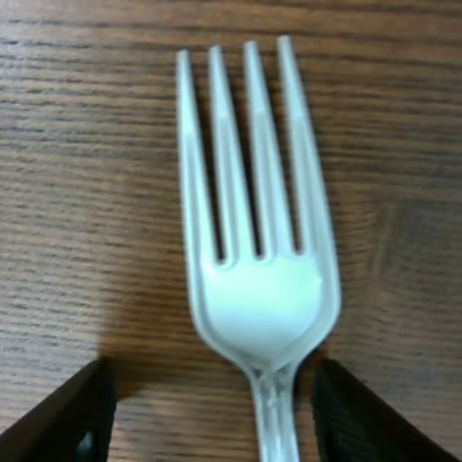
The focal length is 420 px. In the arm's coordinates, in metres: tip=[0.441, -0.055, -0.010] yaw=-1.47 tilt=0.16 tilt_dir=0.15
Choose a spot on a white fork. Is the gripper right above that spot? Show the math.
White fork: pixel (263, 295)
Where the gripper would land: (213, 372)
Error right in the image ≈ 0.010 m
Error up in the image ≈ 0.022 m
Image right, in the arm's axes = (cos(yaw), sin(yaw)) = (cos(-1.47), sin(-1.47)) = (0.101, -0.995)
Image up, in the arm's axes = (-sin(yaw), cos(yaw)) = (0.995, 0.101)
Move = error right × image right + error up × image up = 0.010 × (0.101, -0.995) + 0.022 × (0.995, 0.101) = (0.023, -0.008) m
Target = tip + move = (0.441, -0.055) + (0.023, -0.008) = (0.464, -0.063) m
Distance to move = √(0.023² + (-0.008)²) = 0.024 m
Lined up (within 0.02 m)? 0.024 ≥ 0.02, so no
